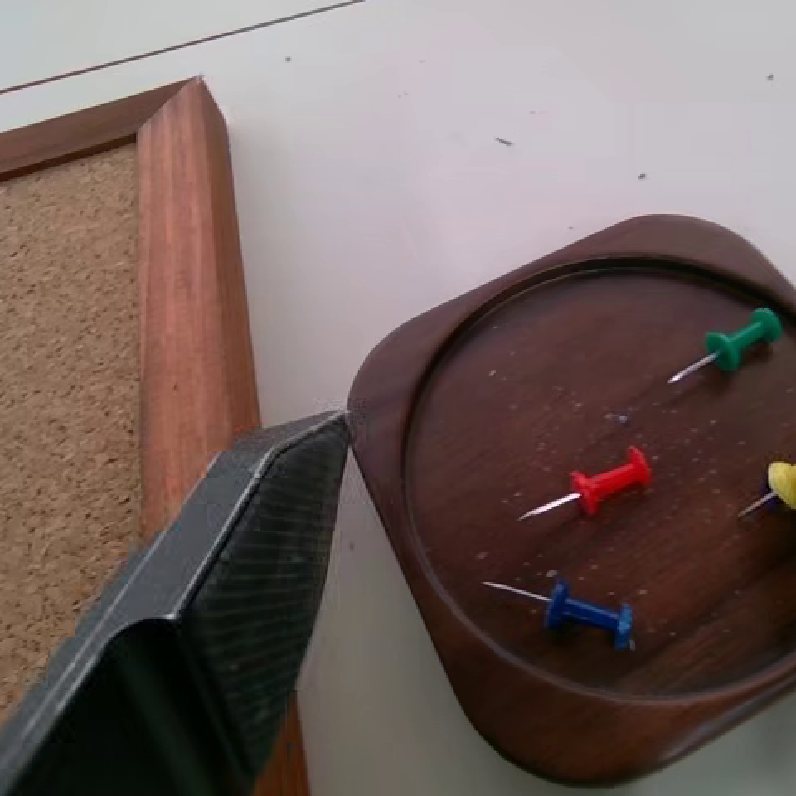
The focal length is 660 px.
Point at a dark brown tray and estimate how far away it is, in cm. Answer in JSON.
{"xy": [466, 705], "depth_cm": 10.2}
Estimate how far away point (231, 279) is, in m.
0.15
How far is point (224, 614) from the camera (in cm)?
6.2
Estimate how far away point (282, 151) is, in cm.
17.8
